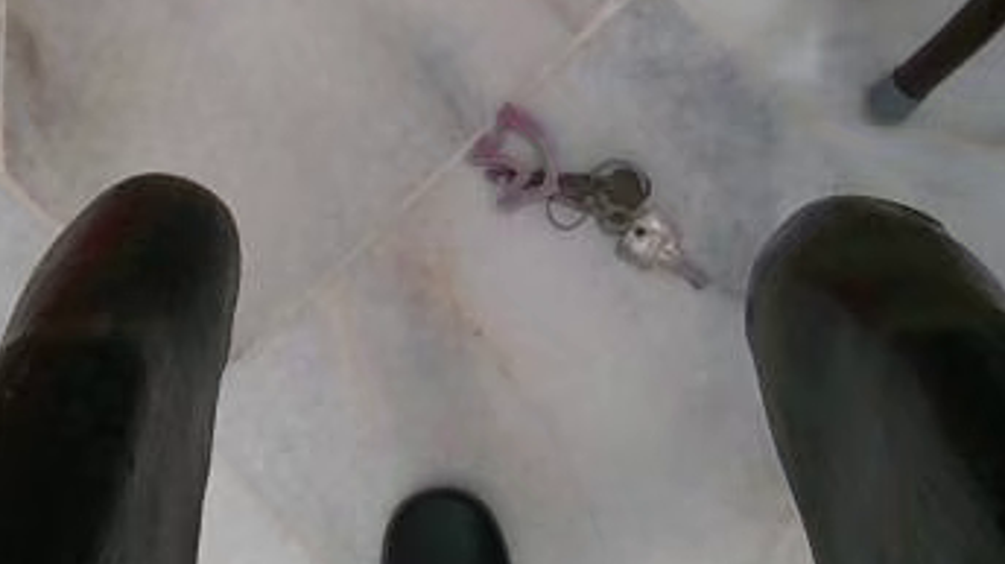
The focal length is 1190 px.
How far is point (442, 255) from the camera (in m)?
0.669
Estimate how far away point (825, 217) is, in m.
0.100
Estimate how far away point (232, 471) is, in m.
0.658
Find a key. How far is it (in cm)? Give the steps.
Pixel: (647, 246)
Endpoints: (631, 225), (695, 289)
Span in pixels = √((695 − 631)² + (289 − 225)²) = 91 px
True span ≈ 5.1 cm
Distance = focal length × true span / span in pixels = 1190 × 5.1 / 91 = 66.7 cm
